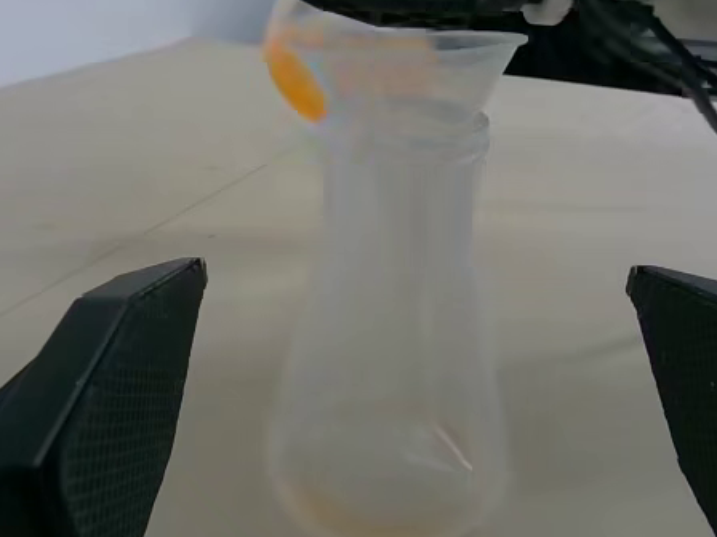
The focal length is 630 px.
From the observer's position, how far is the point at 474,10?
8.53 inches

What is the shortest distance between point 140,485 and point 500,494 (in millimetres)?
172

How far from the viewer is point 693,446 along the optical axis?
8.1 cm

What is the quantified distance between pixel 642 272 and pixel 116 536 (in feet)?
0.268

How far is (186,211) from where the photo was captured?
0.429m

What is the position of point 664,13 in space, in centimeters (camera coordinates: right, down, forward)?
(12.6, -10.5, 25.0)

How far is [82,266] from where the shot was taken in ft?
1.196

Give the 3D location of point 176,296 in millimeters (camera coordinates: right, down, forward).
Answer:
(-26, 4, 91)

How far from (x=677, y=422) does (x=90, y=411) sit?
0.074 metres

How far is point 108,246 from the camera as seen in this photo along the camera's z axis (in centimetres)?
38.5

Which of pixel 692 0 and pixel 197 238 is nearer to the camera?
pixel 692 0

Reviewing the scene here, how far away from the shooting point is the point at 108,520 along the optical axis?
6.7 centimetres

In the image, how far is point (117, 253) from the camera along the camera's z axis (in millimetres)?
377

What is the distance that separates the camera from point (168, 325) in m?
0.086

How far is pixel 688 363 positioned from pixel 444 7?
0.552 ft
